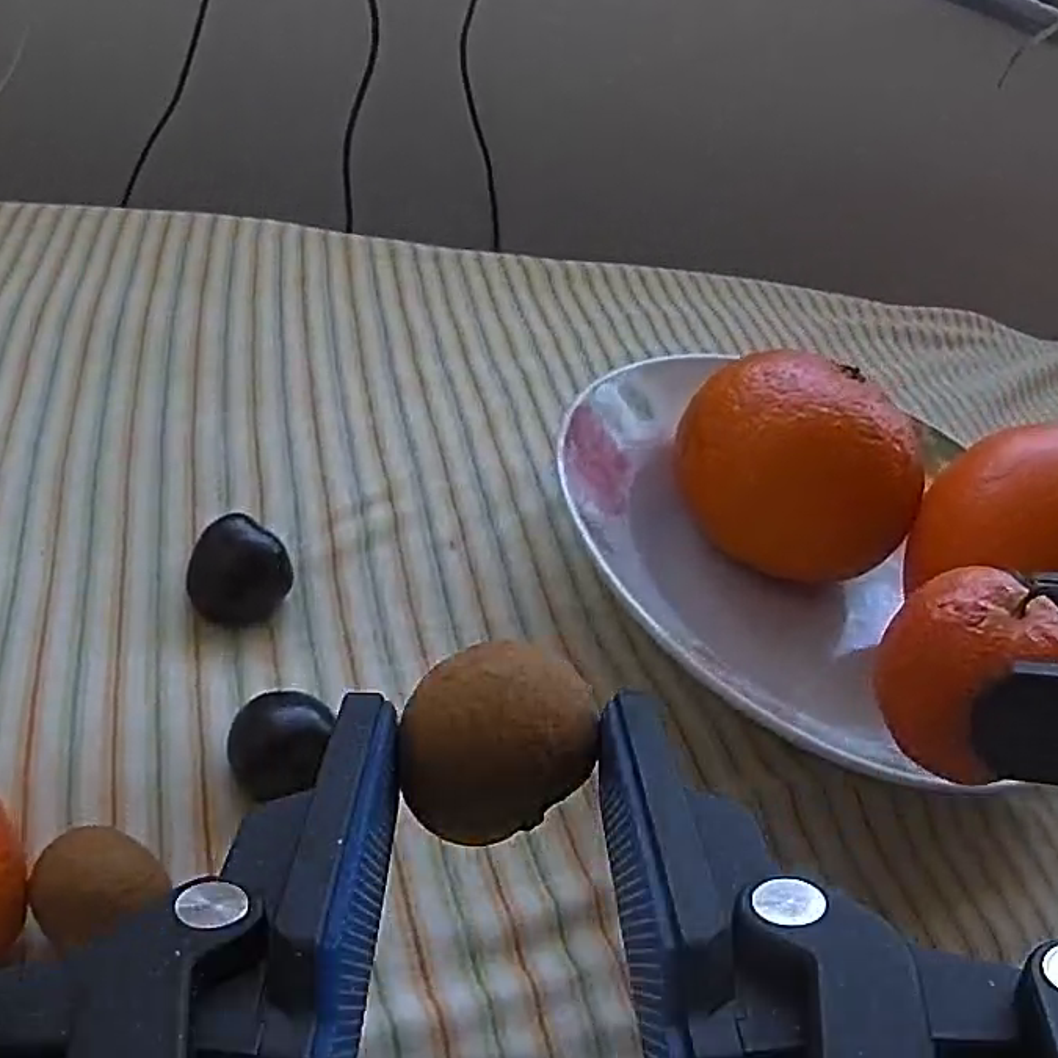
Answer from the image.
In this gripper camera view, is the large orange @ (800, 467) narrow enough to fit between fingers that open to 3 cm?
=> no
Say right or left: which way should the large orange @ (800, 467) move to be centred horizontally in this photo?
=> left
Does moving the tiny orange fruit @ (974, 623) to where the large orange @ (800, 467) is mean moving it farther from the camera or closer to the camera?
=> farther
